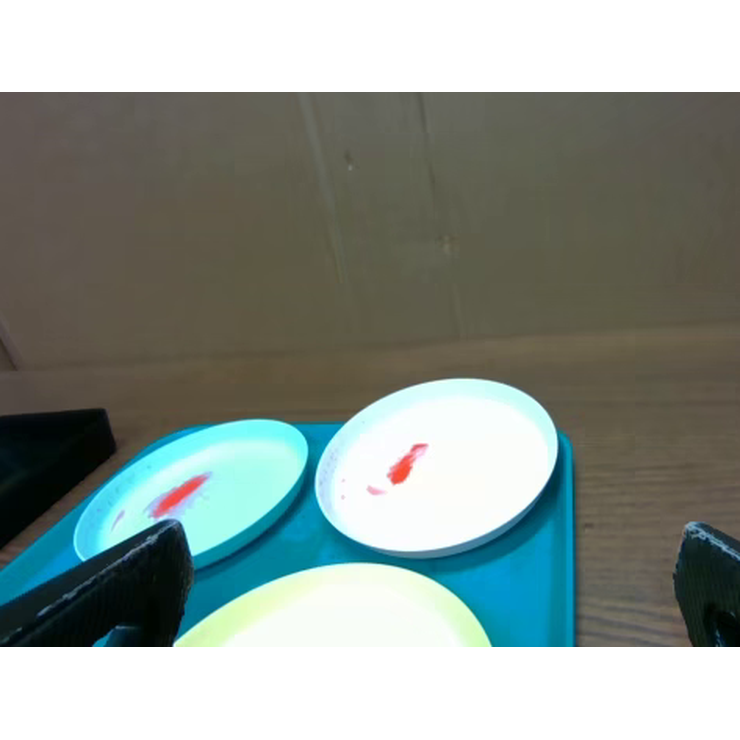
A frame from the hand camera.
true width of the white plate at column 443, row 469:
182mm
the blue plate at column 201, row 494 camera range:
441mm
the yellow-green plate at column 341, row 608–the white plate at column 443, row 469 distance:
134mm
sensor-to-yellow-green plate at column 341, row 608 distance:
298mm
